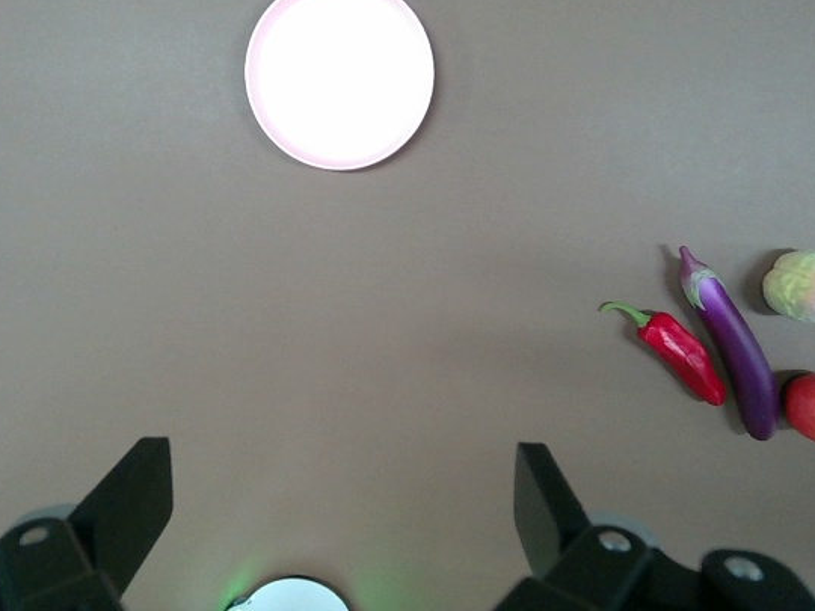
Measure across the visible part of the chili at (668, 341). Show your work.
True size ≈ 14.3 cm
Edge pixels: (625, 304), (724, 390)
Apparent size = √((724 − 625)² + (390 − 304)²) = 131 px
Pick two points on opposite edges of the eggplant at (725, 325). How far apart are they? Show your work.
True size ≈ 22.1 cm
Edge pixels: (696, 260), (774, 432)
Apparent size = √((774 − 696)² + (432 − 260)²) = 189 px
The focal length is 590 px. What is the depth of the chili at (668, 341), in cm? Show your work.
Distance from the camera = focal length × true size / apparent size = 590 × 14.3 / 131 = 64.4 cm
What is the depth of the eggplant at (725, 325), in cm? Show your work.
Distance from the camera = focal length × true size / apparent size = 590 × 22.1 / 189 = 69.0 cm
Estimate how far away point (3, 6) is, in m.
0.633
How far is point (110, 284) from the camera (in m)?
0.679
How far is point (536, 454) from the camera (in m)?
0.139
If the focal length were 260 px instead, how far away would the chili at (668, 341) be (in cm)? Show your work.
Distance from the camera = focal length × true size / apparent size = 260 × 14.3 / 131 = 28.4 cm
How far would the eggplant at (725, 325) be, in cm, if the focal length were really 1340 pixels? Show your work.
Distance from the camera = focal length × true size / apparent size = 1340 × 22.1 / 189 = 156.7 cm
